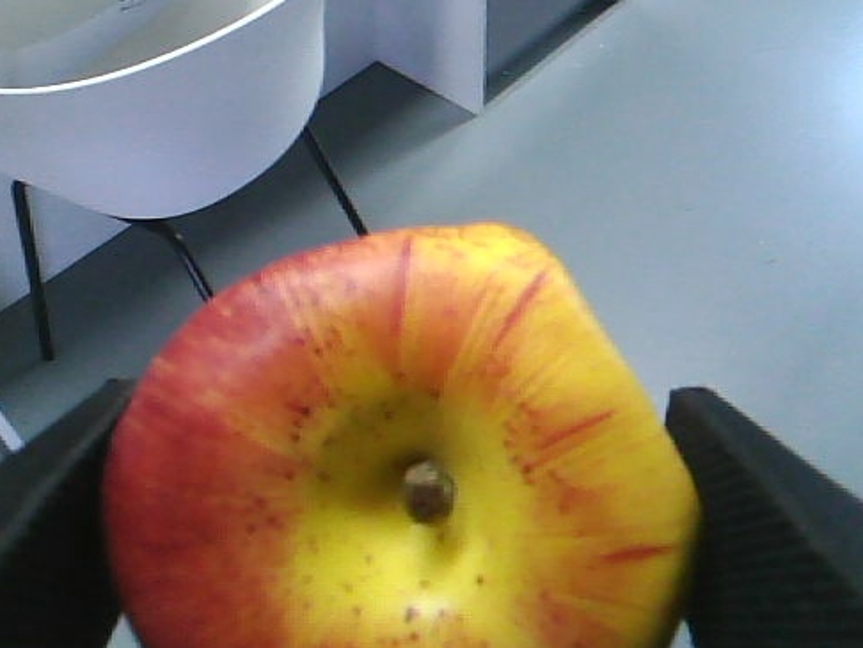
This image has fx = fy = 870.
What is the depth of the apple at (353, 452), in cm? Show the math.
Physical size ≈ 6.4 cm
Edge pixels: (112, 452), (675, 452)
Size in the image = 675 - 112 = 563 px
Depth = focal length × physical size / size in the image = 870 × 6.4 / 563 = 9.9 cm
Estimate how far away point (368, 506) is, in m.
0.103
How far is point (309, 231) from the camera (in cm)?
170.3
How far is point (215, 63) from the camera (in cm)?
91.2
